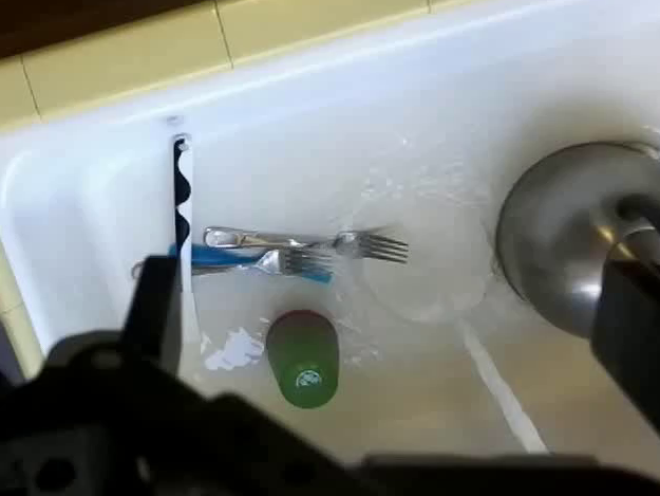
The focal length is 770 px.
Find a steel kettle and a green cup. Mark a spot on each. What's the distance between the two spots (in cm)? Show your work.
Steel kettle: pixel (561, 231), depth: about 74.3 cm
Green cup: pixel (305, 369), depth: about 74.0 cm
Gap in the image plane: about 27.9 cm
Depth gap = 74.3 - 74.0 = 0.3 cm
Straight-line distance = sqrt(gap in the image plane^2 + depth gap^2) = sqrt(27.9^2 + 0.3^2) = 27.9 cm
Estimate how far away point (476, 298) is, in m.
0.827
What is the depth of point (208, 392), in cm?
86.5
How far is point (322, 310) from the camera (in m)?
0.837
